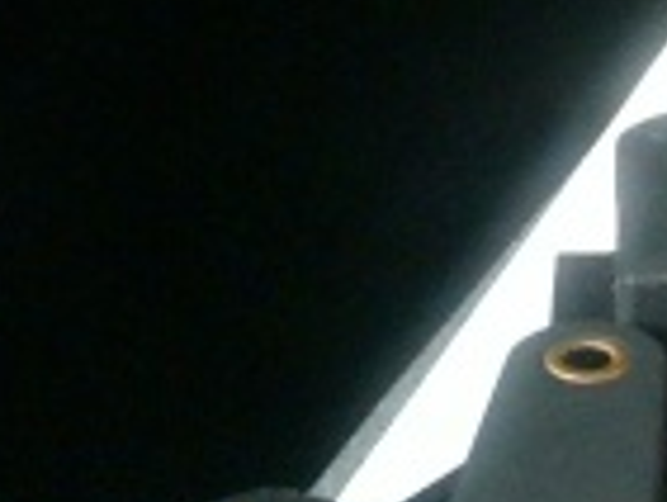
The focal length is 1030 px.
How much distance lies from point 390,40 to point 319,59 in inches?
3.31

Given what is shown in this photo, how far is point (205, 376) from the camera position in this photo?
1.183 meters

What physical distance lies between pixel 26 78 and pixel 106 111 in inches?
2.97

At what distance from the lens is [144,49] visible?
3.474 ft

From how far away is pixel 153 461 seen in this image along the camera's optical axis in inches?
46.82

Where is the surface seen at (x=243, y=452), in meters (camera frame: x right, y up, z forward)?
(-0.089, -0.220, 1.225)

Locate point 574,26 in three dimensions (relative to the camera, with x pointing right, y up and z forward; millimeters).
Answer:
(294, 277, 1230)

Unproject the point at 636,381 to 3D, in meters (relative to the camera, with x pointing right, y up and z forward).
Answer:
(0.020, -0.009, 0.069)

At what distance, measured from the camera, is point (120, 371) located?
1.149 metres

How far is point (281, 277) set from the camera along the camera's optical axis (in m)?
1.181

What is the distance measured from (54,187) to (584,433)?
1.046 metres

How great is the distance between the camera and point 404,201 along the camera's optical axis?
1.211m

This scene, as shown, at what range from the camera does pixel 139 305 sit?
3.731 feet

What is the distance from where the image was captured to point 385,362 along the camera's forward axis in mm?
1257

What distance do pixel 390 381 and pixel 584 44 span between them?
473 millimetres

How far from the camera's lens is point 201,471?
121.3 centimetres
